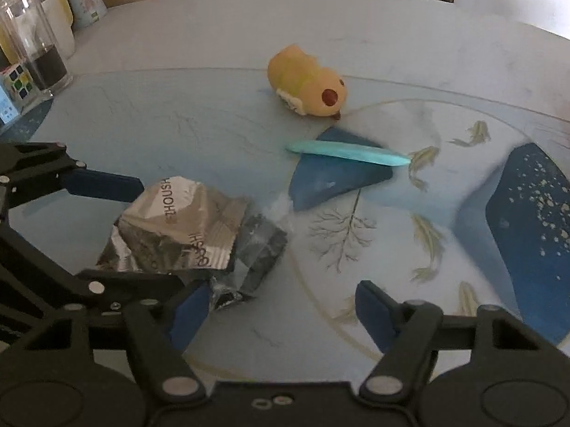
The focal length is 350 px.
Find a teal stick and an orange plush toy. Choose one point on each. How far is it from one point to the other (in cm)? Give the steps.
Teal stick: at (347, 154), depth ≈ 25.6 cm
Orange plush toy: at (308, 86), depth ≈ 26.4 cm
Difference in the image plane ≈ 6.2 cm
Depth difference = 26.4 − 25.6 = 0.8 cm
Total distance = √(difference in the image plane² + depth difference²) = √(6.2² + 0.8²) = 6.3 cm
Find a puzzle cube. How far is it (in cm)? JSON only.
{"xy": [11, 96], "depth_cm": 38.0}
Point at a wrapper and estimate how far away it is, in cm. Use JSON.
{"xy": [180, 223], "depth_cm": 17.9}
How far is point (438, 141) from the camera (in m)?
0.265
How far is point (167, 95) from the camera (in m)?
0.350
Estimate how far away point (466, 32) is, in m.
0.391
